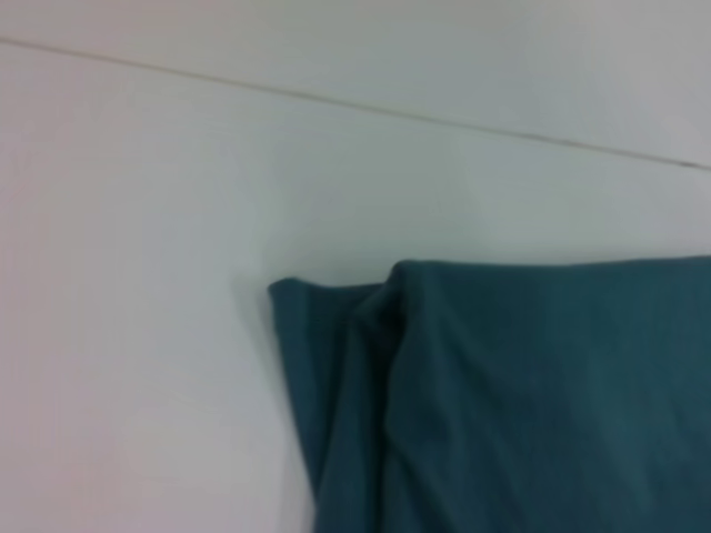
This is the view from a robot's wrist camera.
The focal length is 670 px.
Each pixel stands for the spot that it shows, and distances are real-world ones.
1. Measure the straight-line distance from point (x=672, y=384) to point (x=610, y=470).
Roughly 0.073 metres in a straight line.
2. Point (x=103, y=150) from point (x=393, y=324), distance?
Around 0.138 metres, point to point.
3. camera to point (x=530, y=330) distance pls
0.311 metres or so.
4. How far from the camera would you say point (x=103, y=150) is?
I'd say 0.276 metres.
